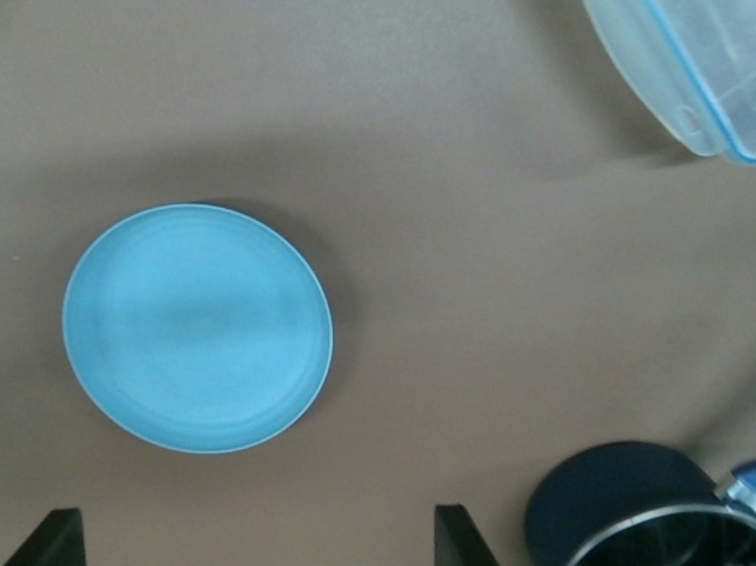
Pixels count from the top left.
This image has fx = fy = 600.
Is the light blue plate located at (x=199, y=319) too wide for a parallel gripper with a 4 inches stroke? Answer: yes
Should the light blue plate located at (x=199, y=319) be slid right or left to be centred horizontally, assuming the camera doesn't move? Answer: right
